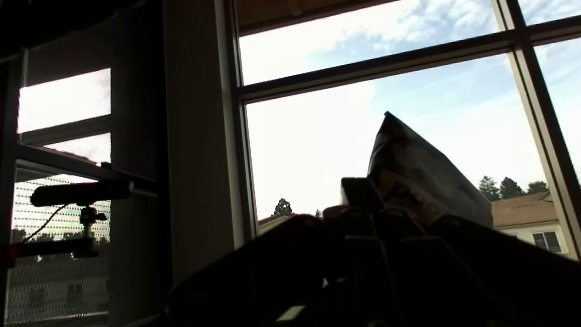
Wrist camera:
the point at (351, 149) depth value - 150.4 centimetres.
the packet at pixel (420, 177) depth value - 17.8 centimetres.
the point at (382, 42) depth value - 159.3 centimetres.
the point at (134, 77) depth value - 132.5 centimetres.
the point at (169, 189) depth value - 139.3 centimetres.
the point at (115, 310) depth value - 103.5 centimetres.
